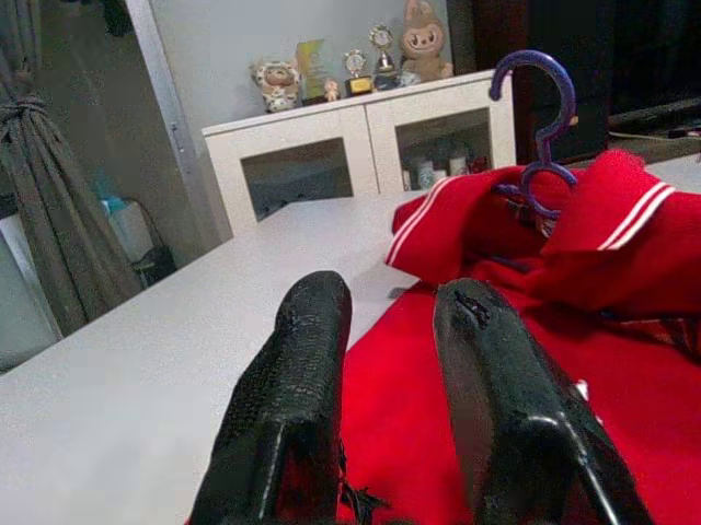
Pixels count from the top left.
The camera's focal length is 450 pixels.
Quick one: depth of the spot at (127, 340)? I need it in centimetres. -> 43 centimetres
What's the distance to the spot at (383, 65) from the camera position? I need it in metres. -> 1.29 metres
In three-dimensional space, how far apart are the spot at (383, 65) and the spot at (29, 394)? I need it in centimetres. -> 120 centimetres
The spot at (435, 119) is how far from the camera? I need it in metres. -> 1.05 metres
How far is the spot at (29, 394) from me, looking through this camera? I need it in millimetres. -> 364 millimetres
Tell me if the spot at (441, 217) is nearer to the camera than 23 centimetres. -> no
